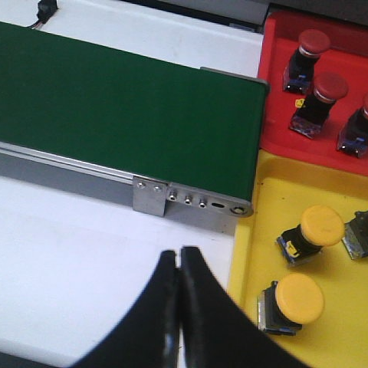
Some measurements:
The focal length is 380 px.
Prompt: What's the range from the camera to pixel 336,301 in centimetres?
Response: 37.4cm.

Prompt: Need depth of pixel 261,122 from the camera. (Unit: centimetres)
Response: 39.0cm.

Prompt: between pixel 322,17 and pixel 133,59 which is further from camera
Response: Pixel 322,17.

